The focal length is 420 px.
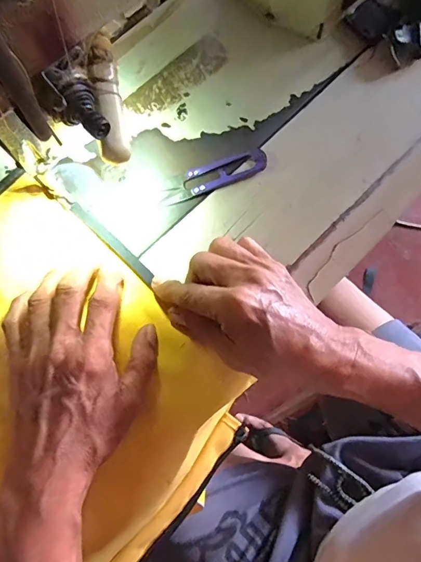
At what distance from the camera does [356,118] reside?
0.374 meters

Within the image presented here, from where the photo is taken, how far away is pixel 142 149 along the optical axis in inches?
14.51

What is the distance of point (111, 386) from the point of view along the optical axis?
27.5cm

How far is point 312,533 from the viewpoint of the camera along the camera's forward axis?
426mm

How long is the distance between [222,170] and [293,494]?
1.141 ft

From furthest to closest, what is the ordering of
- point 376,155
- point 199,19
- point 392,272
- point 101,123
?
1. point 392,272
2. point 199,19
3. point 376,155
4. point 101,123

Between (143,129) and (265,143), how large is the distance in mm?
109

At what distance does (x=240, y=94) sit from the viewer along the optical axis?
1.254 feet

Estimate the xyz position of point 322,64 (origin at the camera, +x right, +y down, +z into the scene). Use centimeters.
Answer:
(10.4, -20.1, 38.7)

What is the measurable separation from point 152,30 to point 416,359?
372 millimetres

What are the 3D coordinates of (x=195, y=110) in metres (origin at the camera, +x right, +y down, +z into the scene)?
(-0.013, -0.154, 0.378)

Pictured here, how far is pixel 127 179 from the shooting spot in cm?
36.1

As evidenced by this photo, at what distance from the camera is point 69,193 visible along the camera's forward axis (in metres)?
0.355

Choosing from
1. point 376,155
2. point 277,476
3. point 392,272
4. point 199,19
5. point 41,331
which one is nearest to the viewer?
point 41,331

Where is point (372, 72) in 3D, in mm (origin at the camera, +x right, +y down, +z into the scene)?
(149, -191, 383)

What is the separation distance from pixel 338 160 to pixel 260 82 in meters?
0.104

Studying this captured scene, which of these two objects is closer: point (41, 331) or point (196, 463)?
point (41, 331)

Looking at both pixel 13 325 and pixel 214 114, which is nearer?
pixel 13 325

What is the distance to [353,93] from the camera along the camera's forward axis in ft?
1.242

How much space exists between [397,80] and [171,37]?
215 millimetres

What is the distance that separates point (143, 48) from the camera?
1.302 feet
